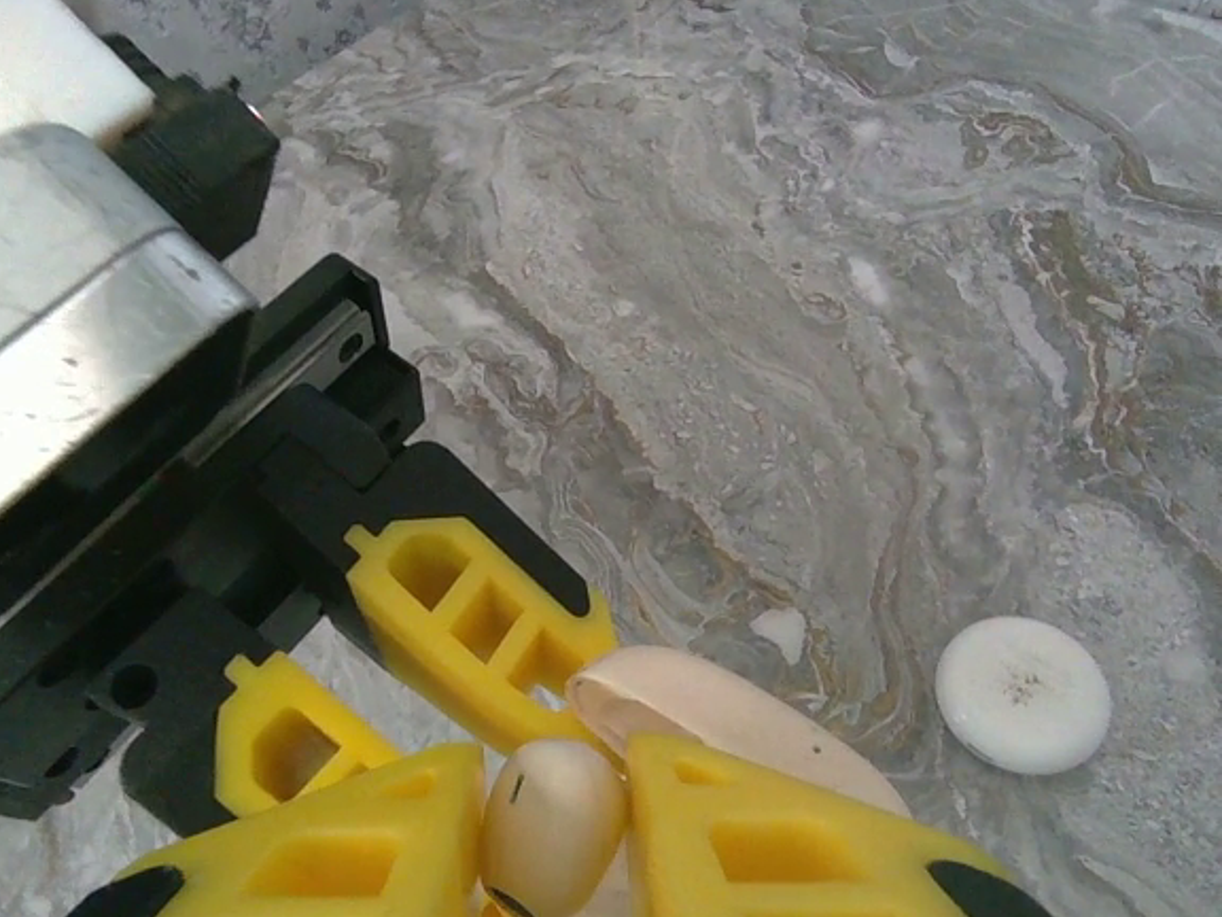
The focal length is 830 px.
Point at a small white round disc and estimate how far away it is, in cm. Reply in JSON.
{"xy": [1021, 690], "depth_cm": 25.6}
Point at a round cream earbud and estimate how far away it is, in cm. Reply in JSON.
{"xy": [554, 822], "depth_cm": 8.5}
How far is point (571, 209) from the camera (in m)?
0.46
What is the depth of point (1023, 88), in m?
0.43
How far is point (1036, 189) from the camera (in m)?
0.39
